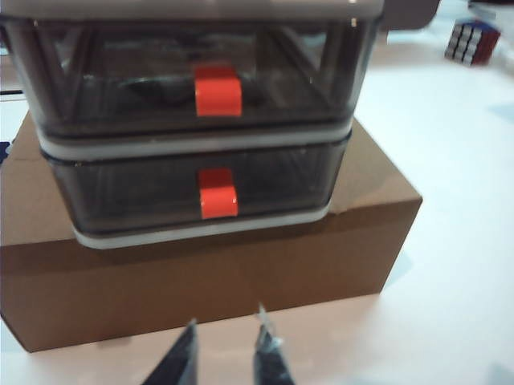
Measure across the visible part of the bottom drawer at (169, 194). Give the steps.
True span ≈ 13.0 cm
Endpoints: (65, 200), (334, 185)
Span in the image = sqrt((334 - 65)^2 + (200 - 185)^2) = 269 px
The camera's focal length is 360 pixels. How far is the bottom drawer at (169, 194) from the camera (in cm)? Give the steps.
Depth = focal length * true span / span in the image = 360 * 13.0 / 269 = 17.4 cm
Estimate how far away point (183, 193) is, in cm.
17.3
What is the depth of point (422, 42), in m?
0.784
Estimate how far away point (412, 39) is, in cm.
80.0
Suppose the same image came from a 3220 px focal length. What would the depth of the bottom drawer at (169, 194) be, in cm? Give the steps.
Depth = focal length * true span / span in the image = 3220 * 13.0 / 269 = 155.6 cm
